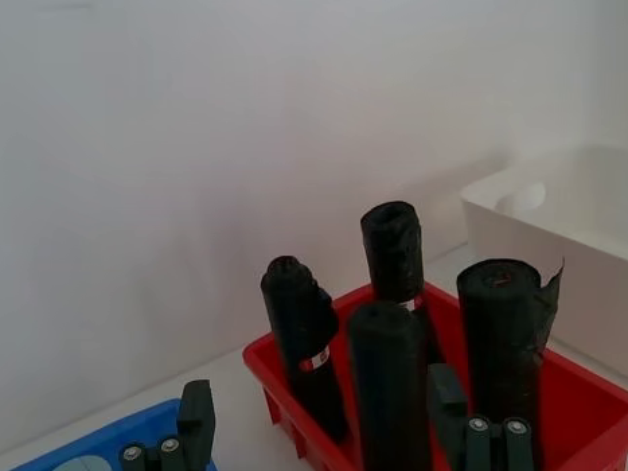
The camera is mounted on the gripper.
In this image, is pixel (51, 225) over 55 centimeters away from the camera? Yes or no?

No.

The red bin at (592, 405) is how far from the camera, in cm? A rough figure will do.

35

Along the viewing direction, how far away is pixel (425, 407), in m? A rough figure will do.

0.31

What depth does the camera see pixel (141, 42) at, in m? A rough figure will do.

0.42

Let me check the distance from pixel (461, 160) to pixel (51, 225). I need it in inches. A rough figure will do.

18

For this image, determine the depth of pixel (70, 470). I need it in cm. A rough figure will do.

33

